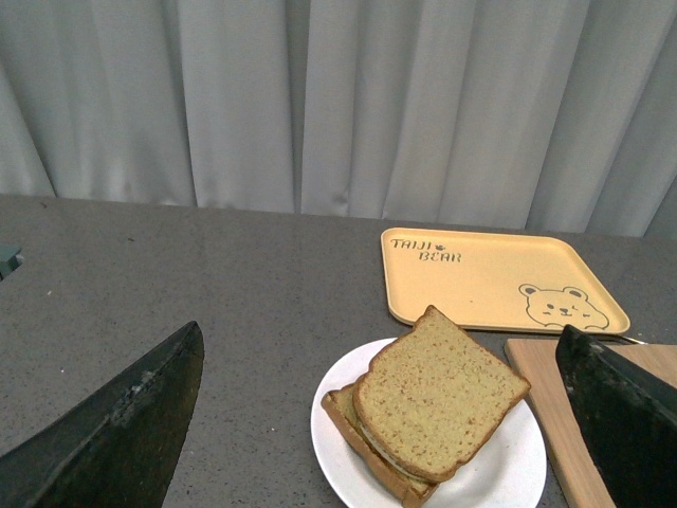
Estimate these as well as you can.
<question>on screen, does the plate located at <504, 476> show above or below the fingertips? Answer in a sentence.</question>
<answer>The plate located at <504, 476> appears below the fingertips in the image.</answer>
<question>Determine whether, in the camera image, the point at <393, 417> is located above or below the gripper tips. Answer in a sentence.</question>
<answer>In the camera image, the point at <393, 417> is below the gripper tips.</answer>
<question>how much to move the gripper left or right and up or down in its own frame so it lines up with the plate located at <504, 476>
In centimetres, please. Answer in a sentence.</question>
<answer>The alignment correction needed for the plate located at <504, 476> in the gripper frame is 12.5 centimetres right and 25.5 centimetres down.</answer>
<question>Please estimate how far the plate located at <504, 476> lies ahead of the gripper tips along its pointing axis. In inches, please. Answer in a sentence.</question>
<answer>The axial distance from the jaws to the plate located at <504, 476> is 5.0 inches.</answer>
